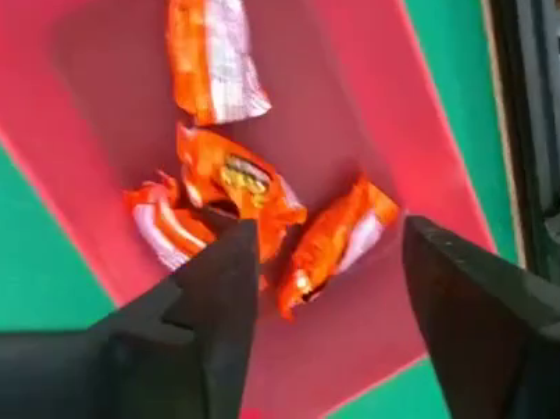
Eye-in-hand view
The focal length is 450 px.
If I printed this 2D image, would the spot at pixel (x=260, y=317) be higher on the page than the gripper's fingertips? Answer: No.
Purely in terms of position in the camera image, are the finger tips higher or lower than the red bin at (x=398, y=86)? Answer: Lower.
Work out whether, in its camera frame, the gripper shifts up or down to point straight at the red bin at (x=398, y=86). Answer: Up.
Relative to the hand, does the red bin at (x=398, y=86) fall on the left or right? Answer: Right.
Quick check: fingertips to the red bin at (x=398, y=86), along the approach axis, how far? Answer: Approximately 7.4 centimetres.
